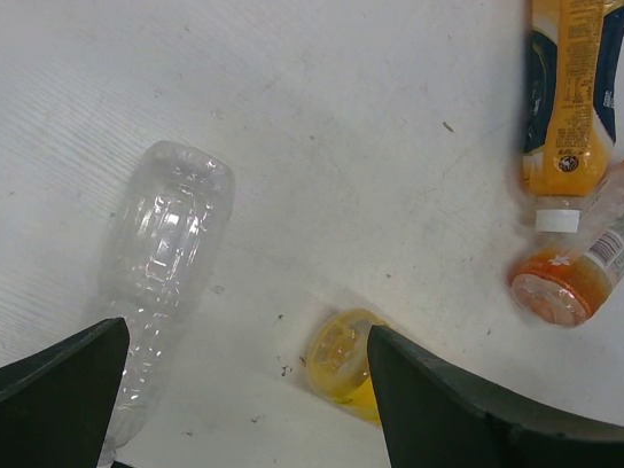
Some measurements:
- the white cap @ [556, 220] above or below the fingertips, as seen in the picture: above
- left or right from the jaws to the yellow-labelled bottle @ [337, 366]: right
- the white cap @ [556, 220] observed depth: 36.3 cm
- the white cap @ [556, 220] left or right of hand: right
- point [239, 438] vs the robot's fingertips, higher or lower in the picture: lower
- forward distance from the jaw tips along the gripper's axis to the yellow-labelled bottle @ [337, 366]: 7.4 cm
